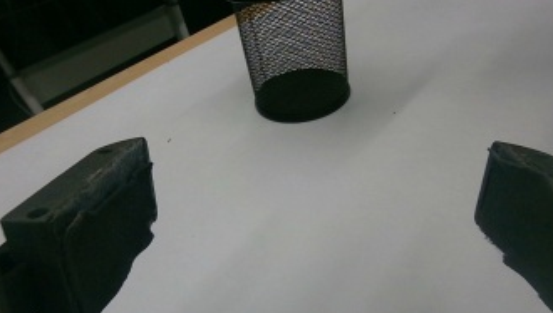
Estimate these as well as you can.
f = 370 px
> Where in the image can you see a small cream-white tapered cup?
Not in frame.
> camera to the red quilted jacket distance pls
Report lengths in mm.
No red quilted jacket in view.
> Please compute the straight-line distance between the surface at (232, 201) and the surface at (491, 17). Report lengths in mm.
357
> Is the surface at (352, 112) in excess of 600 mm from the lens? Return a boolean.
False
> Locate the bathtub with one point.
Not in this picture.
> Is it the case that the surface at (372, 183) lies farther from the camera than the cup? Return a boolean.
False
